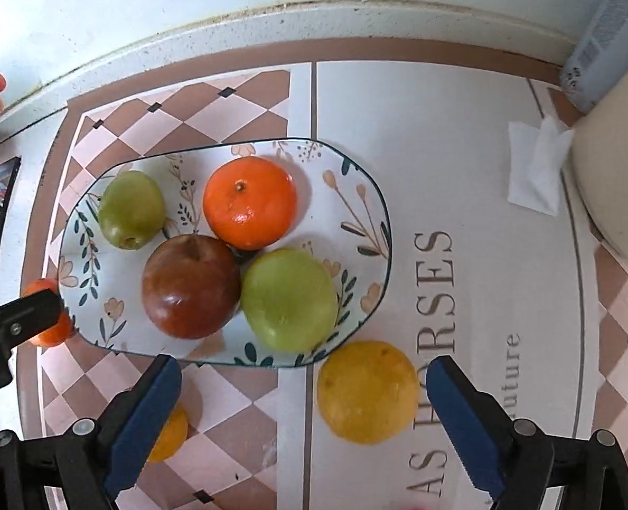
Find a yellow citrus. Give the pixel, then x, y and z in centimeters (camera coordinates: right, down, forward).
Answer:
(366, 390), at (2.8, 7.0, 15.6)

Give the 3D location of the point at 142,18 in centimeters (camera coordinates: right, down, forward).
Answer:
(-17.2, -24.6, 23.3)

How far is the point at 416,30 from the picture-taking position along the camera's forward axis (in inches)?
10.17

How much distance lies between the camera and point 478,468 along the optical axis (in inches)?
2.60

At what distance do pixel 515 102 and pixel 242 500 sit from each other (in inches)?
16.56

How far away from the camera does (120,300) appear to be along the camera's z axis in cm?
23.2

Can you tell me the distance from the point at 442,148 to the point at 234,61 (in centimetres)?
22.0

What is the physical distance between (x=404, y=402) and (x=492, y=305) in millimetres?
105

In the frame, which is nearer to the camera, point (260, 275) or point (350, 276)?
point (260, 275)

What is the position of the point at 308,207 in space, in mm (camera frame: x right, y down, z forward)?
(-4, -34, 231)

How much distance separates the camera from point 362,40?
27.4cm

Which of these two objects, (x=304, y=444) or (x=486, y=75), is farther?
(x=486, y=75)

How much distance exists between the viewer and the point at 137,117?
0.286 meters

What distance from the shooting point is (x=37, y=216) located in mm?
278

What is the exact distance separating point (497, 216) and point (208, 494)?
31.6 centimetres

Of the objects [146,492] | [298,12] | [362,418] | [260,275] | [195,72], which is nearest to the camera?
[362,418]

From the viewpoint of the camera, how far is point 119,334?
8.46 inches

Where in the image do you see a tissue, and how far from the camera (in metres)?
(534,171), 0.209 metres

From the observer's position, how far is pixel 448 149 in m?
0.240
